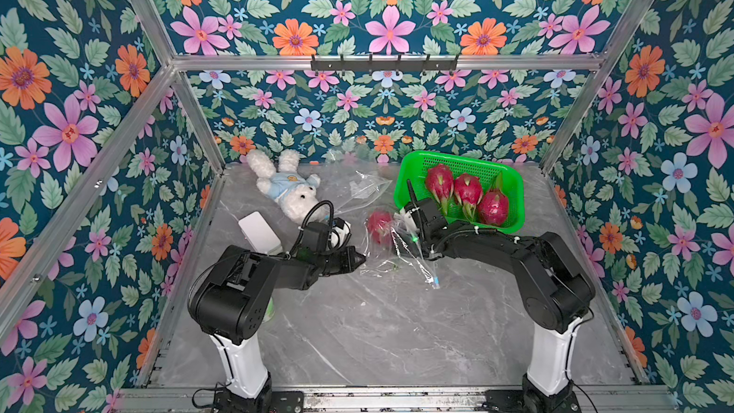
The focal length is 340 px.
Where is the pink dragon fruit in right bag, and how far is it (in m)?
(468, 188), 1.039 m
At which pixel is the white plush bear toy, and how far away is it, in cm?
(283, 181), 105.4 cm
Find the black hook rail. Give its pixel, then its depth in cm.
(341, 64), 92.7 cm
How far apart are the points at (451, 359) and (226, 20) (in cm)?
101.0
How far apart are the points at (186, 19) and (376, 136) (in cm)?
62.2
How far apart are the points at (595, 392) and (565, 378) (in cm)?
24.5
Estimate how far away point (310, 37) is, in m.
0.900
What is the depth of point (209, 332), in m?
0.525
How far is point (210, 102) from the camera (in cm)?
106.1
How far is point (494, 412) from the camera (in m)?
0.740
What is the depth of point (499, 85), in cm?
102.3
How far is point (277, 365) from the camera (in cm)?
81.5
